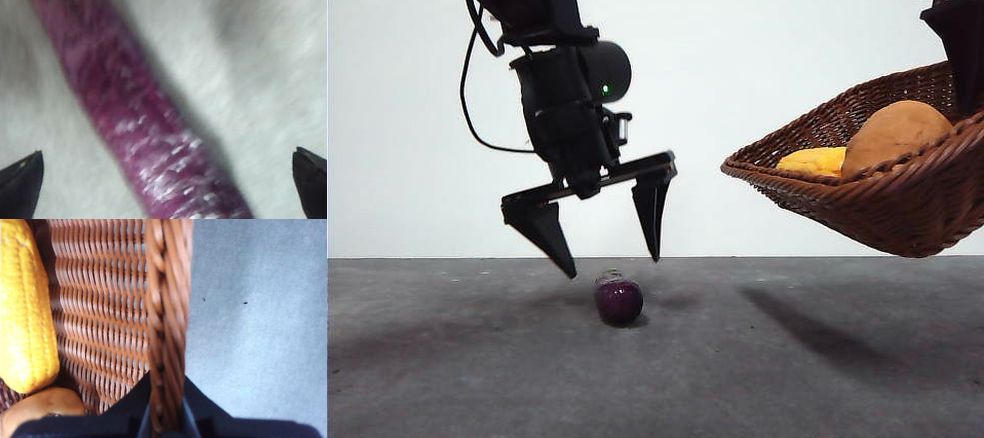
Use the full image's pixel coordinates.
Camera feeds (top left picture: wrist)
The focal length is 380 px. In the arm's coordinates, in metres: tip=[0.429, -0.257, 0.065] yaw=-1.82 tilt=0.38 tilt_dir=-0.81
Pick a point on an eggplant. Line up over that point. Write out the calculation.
Eggplant: pixel (145, 136)
Going straight down, the gripper lands at: (159, 151)
Gap right in the picture ≈ -0.006 m
Gap up in the picture ≈ 0.006 m
Picture right, in the arm's axes = (cos(yaw), sin(yaw)) = (cos(-1.82), sin(-1.82)) = (-0.247, -0.969)
Picture up, in the arm's axes = (-sin(yaw), cos(yaw)) = (0.969, -0.247)
Move = gap right · picture right + gap up · picture up = -0.006 · (-0.247, -0.969) + 0.006 · (0.969, -0.247) = (0.007, 0.004) m
New position = tip + move = (0.429, -0.257) + (0.007, 0.004) = (0.436, -0.253) m
Length of the move = √(0.007² + 0.004²) = 0.008 m
Lined up to begin with (within 0.02 m)? 0.008 < 0.02, so yes
